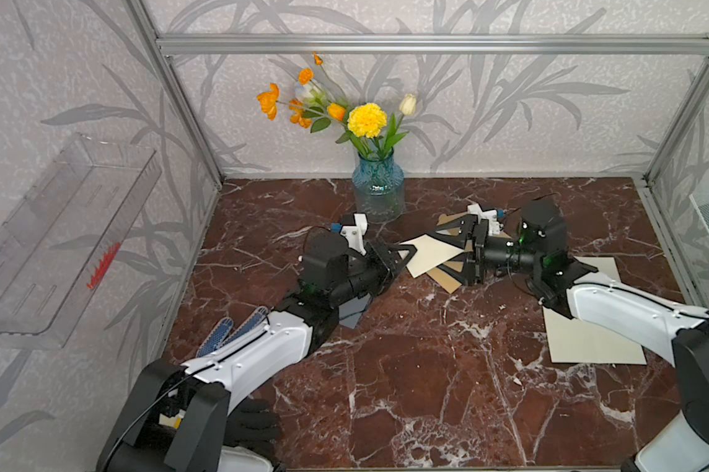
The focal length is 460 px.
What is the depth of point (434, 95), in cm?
109.1
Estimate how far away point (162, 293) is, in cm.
102.2
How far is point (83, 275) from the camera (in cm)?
60.8
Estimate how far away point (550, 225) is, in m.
0.661
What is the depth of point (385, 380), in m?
0.885
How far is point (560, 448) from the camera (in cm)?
80.8
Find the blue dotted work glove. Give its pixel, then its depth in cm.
(224, 326), 95.0 cm
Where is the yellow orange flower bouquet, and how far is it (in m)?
(367, 126), 0.892 m
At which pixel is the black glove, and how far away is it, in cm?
(253, 425), 82.2 cm
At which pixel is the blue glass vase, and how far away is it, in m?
(378, 185), 1.054 m
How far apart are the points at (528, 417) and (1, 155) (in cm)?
92.8
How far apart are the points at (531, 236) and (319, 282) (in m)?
0.319
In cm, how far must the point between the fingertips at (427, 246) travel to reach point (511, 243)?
14.4
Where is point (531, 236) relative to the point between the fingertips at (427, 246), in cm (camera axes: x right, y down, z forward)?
15.2, -2.3, -10.9
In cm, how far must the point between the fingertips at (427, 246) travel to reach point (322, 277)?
21.2
